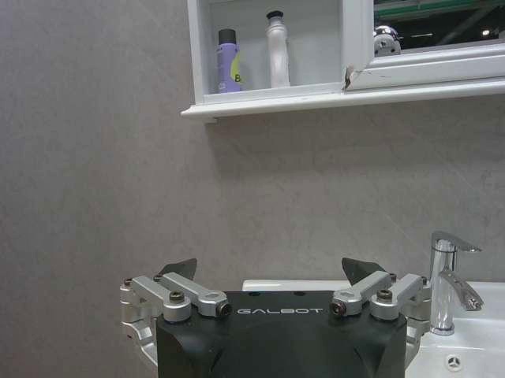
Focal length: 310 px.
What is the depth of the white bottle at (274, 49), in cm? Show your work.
Physical size ≈ 3.8 cm
Edge pixels: (267, 50), (287, 49)
Size in pixels = sqrt((287 - 267)^2 + (50 - 49)^2) = 20 px
Distance from the camera = focal length * physical size / size in pixels = 310 * 3.8 / 20 = 58.9 cm
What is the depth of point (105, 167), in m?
0.755
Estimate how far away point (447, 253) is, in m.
0.543
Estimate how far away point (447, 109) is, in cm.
59.5
